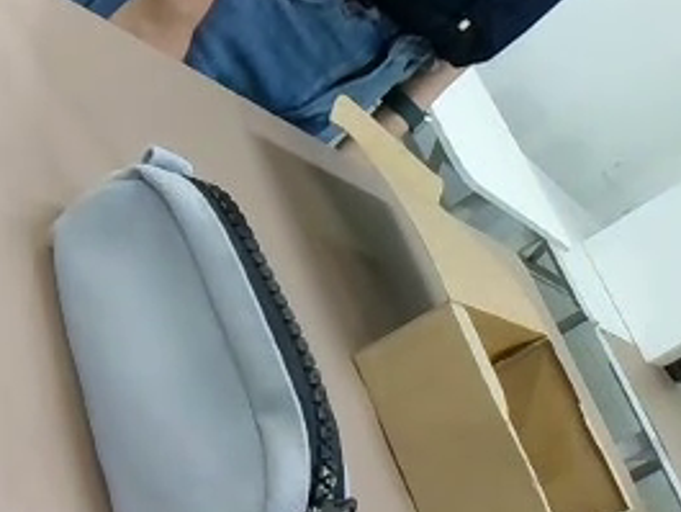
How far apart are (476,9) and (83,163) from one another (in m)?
0.48

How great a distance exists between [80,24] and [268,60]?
1.010 ft

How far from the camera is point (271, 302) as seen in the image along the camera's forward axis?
15.46 inches

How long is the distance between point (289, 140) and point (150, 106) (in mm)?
204

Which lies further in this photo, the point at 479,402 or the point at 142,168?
the point at 479,402

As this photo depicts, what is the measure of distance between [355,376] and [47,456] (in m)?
0.32

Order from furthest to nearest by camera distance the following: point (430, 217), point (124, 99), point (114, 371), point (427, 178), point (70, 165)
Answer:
point (427, 178), point (430, 217), point (124, 99), point (70, 165), point (114, 371)

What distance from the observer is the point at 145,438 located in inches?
14.54

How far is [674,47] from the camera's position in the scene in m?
3.03

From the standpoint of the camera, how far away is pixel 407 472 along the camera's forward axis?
63.0cm

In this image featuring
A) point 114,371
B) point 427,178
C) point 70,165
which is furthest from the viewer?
point 427,178

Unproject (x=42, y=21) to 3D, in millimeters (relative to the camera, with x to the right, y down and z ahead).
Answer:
(-185, -145, 547)

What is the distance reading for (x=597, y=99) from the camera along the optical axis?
3.21 meters

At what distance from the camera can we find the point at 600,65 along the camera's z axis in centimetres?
300.7

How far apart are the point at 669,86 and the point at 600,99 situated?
1.005ft

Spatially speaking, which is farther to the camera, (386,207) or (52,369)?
(386,207)

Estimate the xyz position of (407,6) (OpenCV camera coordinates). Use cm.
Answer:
(6.1, -23.2, 84.5)

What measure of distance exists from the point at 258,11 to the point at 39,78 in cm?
36.5

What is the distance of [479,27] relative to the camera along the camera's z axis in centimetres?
88.2

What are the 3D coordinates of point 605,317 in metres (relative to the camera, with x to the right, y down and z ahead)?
(0.678, 0.158, 2.325)

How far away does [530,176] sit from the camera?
1844mm

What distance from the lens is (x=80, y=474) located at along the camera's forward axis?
377 millimetres

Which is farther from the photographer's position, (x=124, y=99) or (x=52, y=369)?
(x=124, y=99)
